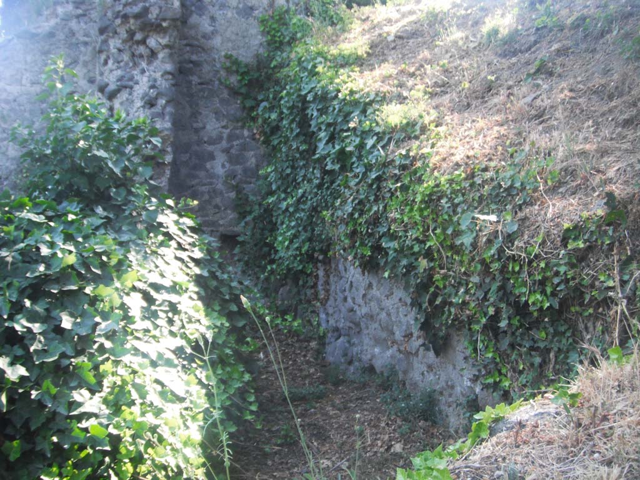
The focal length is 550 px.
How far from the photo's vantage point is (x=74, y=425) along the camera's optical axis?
2.60m

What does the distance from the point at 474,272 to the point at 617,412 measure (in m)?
1.57

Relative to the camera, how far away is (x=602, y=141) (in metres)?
3.93

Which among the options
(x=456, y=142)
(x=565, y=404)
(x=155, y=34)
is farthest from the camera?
(x=155, y=34)

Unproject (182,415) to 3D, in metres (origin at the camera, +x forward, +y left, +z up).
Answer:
(3.19, 0.80, -1.02)

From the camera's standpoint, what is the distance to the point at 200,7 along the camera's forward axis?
25.1 feet

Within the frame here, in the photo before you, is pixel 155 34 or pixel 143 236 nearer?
pixel 143 236

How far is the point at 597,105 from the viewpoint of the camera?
14.5ft

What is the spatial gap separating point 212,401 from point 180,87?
501 centimetres

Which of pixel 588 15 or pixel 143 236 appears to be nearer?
pixel 143 236

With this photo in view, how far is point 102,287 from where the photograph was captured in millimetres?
2906

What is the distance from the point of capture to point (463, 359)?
402 centimetres

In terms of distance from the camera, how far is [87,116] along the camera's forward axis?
4.00m

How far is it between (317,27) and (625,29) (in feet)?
13.3

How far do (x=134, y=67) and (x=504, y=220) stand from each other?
5.28m

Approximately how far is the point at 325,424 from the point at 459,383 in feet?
4.08

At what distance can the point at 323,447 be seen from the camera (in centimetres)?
427

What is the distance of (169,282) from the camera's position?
3555 mm

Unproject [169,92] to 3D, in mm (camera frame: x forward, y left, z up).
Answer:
(6969, 1909, 1877)

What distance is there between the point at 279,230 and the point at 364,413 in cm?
274

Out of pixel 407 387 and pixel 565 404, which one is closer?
pixel 565 404

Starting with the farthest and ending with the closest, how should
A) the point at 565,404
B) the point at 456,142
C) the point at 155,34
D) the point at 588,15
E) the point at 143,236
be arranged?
the point at 155,34
the point at 588,15
the point at 456,142
the point at 143,236
the point at 565,404

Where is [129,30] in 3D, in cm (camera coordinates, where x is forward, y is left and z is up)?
(689, 239, 263)
